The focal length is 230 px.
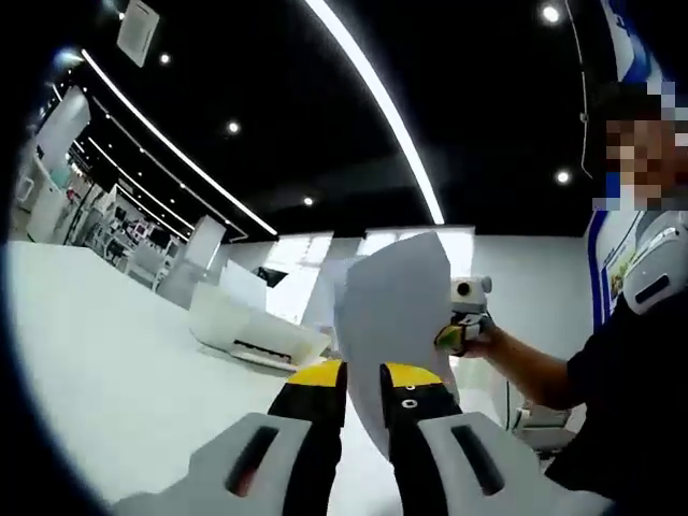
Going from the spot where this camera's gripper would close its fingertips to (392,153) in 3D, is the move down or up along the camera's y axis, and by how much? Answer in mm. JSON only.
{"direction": "up", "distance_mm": 1297}

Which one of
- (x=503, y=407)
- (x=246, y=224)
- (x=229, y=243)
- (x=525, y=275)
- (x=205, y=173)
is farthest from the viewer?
(x=229, y=243)

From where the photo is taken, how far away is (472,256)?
2.650 meters

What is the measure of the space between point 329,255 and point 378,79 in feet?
9.543

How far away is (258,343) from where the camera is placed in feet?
1.907

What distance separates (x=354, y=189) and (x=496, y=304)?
8.084 feet

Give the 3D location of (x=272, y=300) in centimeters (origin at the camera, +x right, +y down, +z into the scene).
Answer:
(-165.4, 80.3, 400.4)

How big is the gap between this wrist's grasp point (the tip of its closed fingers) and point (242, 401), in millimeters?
246

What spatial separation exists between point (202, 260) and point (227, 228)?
126.0 centimetres

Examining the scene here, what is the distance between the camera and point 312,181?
327.6cm

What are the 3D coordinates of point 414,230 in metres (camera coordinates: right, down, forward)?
(0.813, -0.409, 3.309)

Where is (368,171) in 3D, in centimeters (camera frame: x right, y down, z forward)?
(10.8, -114.3, 284.5)

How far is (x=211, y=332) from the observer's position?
434 millimetres

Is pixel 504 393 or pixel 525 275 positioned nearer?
pixel 504 393

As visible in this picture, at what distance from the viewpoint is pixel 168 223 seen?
4662 millimetres

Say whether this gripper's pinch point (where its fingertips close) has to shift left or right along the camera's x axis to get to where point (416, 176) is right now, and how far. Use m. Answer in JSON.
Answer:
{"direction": "right", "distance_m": 0.581}

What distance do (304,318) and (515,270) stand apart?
10.021 feet

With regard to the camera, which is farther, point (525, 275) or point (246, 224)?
point (246, 224)

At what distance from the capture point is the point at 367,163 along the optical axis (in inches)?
107.86

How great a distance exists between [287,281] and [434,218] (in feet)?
9.269

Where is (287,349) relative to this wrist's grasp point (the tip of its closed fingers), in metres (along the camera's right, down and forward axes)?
(-0.230, 0.245, 0.534)

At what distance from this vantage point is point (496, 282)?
2.332 meters

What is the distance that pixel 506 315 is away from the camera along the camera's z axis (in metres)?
2.074

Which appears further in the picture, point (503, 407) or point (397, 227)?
point (397, 227)

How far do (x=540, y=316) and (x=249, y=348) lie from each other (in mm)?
2655

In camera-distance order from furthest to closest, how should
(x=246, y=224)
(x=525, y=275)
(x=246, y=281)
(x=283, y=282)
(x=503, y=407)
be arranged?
1. (x=246, y=224)
2. (x=283, y=282)
3. (x=525, y=275)
4. (x=503, y=407)
5. (x=246, y=281)

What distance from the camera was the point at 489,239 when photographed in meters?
2.636
